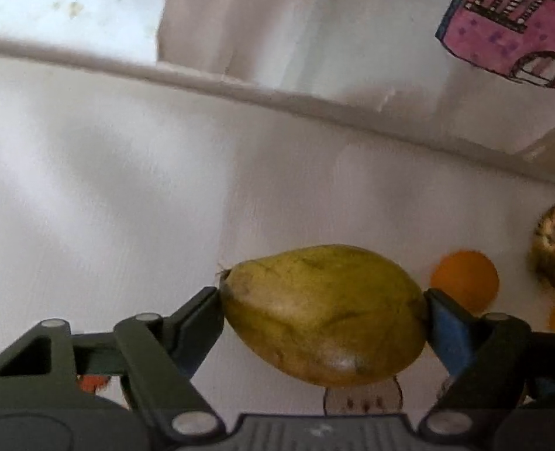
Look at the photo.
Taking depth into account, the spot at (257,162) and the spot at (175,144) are 4cm apart.
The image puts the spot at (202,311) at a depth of 13cm.
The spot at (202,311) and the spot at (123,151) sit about 9cm from each other.
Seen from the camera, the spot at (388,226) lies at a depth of 21cm.
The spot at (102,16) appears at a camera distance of 17cm.
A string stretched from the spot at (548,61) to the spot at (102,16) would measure 20cm.
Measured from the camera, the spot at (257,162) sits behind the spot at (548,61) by 5cm.
